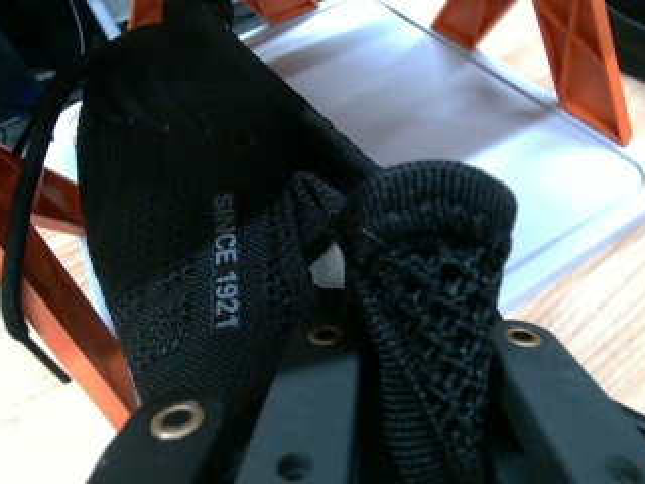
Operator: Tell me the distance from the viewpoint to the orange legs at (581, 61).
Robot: 0.19 m
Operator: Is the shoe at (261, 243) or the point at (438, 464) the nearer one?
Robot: The point at (438, 464)
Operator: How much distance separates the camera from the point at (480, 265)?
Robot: 0.07 m
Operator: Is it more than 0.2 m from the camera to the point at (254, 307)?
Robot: No
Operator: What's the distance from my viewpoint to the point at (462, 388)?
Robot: 0.07 m
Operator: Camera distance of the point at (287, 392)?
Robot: 0.06 m
